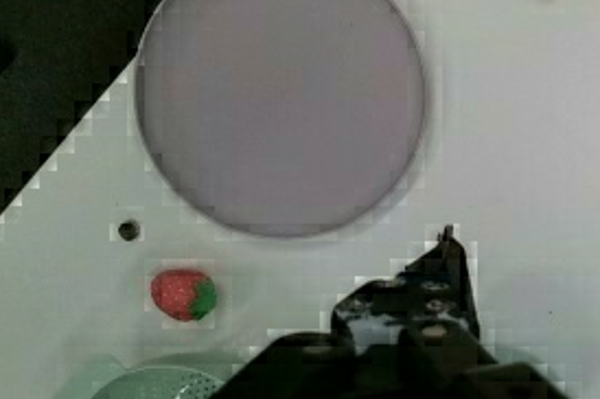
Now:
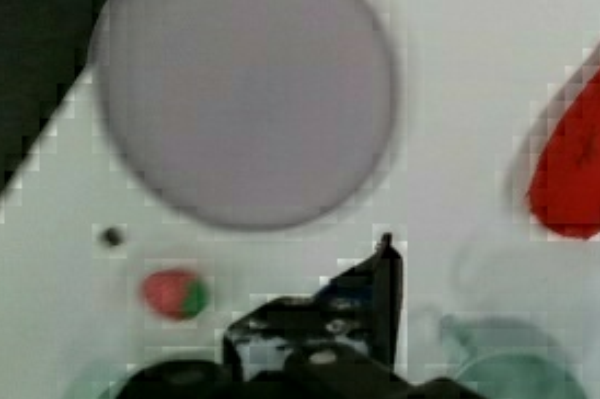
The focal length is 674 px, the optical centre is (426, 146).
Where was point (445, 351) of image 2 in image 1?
hidden
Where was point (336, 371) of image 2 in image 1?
on the gripper
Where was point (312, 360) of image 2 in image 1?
on the gripper
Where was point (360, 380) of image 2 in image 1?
on the gripper
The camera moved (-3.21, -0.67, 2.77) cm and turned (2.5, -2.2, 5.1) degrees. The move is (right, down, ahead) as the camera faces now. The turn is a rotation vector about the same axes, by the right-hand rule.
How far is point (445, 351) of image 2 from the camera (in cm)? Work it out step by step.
In image 1: hidden, so can't triangulate
Depth ≈ 52.9 cm
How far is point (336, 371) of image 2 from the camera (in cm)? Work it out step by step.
In image 1: it moves with the camera, so can't triangulate
Depth ≈ 9.6 cm
